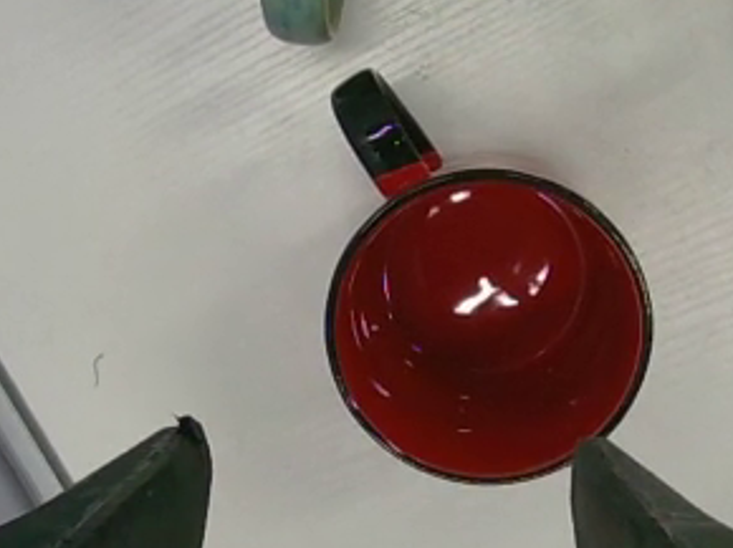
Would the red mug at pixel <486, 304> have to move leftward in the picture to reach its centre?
yes

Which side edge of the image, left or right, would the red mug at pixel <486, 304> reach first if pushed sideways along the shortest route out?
right

